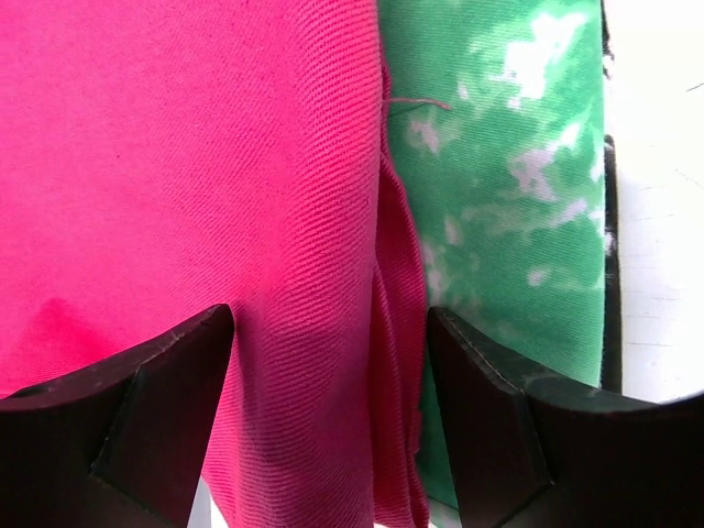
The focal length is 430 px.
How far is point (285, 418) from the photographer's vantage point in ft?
0.389

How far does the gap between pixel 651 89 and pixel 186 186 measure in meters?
0.183

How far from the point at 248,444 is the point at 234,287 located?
0.049 m

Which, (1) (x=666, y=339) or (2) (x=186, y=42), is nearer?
(2) (x=186, y=42)

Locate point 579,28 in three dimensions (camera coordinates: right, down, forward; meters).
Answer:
(0.057, -0.058, 0.103)

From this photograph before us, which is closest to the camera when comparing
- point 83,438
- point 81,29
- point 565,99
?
point 83,438

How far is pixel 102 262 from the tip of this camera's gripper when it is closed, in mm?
125

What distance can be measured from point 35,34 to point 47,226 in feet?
0.286

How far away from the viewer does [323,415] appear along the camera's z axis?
119mm

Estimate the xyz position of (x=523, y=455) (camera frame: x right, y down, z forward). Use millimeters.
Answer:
(29, 30, 69)

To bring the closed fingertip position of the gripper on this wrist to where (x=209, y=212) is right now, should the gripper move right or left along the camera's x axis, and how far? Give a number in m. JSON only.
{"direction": "left", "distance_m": 0.039}

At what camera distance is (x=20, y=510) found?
6.0 cm

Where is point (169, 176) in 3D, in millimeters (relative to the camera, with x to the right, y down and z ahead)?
(-61, -32, 150)

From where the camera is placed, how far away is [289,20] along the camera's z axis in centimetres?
9.9

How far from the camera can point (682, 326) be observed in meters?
0.168

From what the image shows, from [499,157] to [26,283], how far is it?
0.788 feet

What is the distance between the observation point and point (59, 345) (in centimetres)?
22.3

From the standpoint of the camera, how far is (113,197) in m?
0.178

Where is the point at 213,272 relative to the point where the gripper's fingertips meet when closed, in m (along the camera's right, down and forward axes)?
(-0.040, -0.015, 0.000)

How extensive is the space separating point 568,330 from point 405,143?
0.072m

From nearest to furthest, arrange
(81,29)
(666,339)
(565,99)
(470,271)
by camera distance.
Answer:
(565,99) < (470,271) < (81,29) < (666,339)

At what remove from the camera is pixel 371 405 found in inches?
5.21

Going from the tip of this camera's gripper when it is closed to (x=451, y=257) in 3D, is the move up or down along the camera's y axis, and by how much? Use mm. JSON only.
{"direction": "up", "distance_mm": 20}

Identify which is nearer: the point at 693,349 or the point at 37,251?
the point at 693,349

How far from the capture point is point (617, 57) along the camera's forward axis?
0.578ft

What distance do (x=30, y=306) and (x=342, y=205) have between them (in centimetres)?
21.0

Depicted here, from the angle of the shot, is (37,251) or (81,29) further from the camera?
(37,251)
